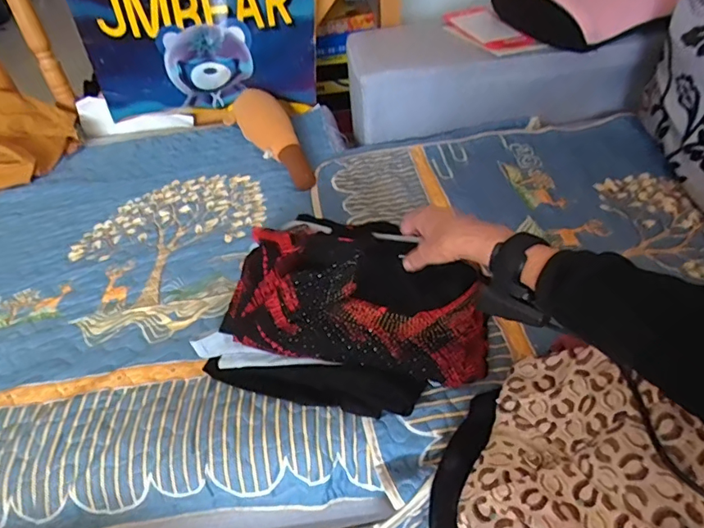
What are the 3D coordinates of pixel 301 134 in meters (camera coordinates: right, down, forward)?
(-0.104, -0.266, 1.008)

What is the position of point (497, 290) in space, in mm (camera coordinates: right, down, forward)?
(143, 26, 486)

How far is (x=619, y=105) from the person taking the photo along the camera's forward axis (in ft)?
3.44

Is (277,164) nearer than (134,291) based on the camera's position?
No

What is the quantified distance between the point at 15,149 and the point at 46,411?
622mm

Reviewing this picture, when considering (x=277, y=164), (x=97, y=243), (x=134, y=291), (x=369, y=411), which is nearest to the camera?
(x=369, y=411)

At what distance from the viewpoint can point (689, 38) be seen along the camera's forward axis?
81.9cm

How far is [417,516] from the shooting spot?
0.52 meters

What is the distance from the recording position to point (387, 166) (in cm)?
90.7

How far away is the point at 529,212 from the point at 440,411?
15.88 inches

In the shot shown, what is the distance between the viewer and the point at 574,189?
844mm

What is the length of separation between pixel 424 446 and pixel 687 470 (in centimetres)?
24.0

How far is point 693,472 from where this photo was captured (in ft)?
1.17

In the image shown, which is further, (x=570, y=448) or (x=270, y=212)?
(x=270, y=212)

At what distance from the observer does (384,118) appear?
97.3cm

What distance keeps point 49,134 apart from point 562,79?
1.06m

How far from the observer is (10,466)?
1.753ft

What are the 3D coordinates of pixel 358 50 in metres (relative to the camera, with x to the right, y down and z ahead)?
(0.012, -0.414, 0.956)

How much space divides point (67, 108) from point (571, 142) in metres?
1.09

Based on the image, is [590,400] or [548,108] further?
[548,108]

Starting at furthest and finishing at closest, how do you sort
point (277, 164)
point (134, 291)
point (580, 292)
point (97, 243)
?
1. point (277, 164)
2. point (97, 243)
3. point (134, 291)
4. point (580, 292)

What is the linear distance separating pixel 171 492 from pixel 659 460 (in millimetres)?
470

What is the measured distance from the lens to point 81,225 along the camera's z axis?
0.85 metres
